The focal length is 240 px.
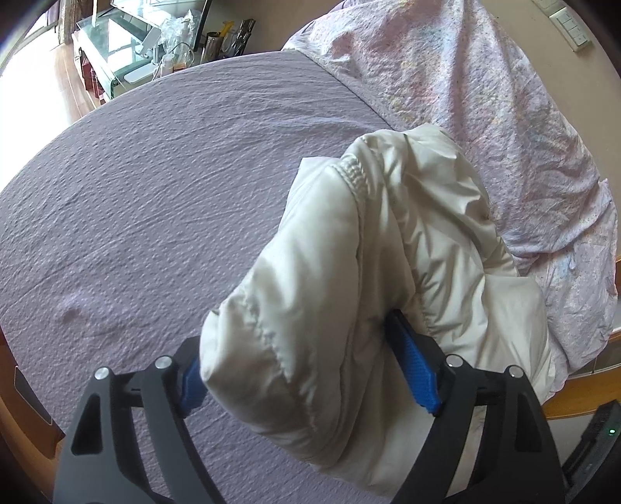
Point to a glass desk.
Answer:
(128, 50)

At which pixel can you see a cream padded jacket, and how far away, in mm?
(369, 271), 113 mm

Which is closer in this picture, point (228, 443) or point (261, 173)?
point (228, 443)

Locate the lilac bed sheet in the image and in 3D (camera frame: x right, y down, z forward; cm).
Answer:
(175,175), at (-9.3, -5.4, 14.1)

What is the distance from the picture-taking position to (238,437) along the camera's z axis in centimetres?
11.1

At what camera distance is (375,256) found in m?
0.114

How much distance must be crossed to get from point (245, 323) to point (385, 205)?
0.286 feet

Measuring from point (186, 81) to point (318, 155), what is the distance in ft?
0.512

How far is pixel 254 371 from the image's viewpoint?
69mm

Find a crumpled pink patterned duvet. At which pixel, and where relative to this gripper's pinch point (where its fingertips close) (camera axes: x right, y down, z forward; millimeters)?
(485, 116), offset (252, -230, 98)

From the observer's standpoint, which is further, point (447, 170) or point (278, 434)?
point (447, 170)

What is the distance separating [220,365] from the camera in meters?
0.064

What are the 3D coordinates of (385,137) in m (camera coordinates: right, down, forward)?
(0.047, -0.071, 0.130)

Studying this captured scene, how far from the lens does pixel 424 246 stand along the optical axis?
0.133m

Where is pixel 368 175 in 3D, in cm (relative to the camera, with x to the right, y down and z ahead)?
(3.0, -4.0, 11.5)

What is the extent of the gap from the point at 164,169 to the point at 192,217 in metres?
0.044

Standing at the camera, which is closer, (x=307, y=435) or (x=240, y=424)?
(x=307, y=435)

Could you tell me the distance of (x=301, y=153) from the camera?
0.641 ft

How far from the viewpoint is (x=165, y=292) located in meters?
0.120

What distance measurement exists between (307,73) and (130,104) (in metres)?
0.220

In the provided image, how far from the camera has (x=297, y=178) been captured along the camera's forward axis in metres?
0.166
